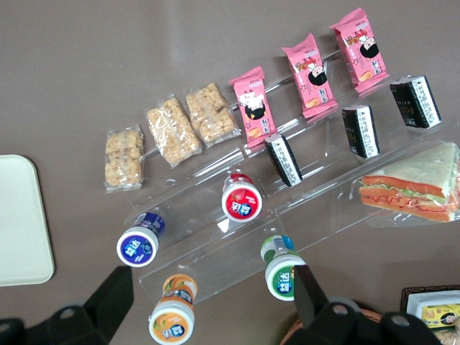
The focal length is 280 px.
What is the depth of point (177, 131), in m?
0.484
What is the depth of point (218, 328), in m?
0.606
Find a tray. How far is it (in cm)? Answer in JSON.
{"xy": [21, 215], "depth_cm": 54.1}
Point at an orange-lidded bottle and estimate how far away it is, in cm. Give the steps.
Location: (172, 313)
Edge pixels: (154, 307), (193, 311)
Apparent size = sqrt((193 - 154)^2 + (311 - 307)^2) = 39 px
Real size: about 4.9 cm
Depth = focal length * real size / apparent size = 280 * 4.9 / 39 = 35.2 cm
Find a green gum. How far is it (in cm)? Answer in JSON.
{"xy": [281, 269], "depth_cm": 33.1}
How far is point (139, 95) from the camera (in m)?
0.507
